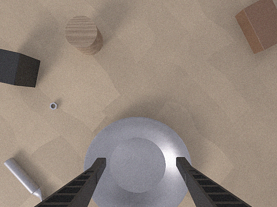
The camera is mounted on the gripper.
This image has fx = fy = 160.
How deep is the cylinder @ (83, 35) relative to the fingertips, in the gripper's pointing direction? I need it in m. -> Approximately 0.037 meters
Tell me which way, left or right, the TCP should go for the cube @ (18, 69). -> Left
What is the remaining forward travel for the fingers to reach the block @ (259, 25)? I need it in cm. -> Approximately 4.9 centimeters
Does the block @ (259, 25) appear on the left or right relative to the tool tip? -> Right
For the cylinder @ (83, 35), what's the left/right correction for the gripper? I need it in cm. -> 6.9 centimeters to the left
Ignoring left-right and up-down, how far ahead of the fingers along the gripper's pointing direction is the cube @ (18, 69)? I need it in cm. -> Approximately 3.2 centimeters
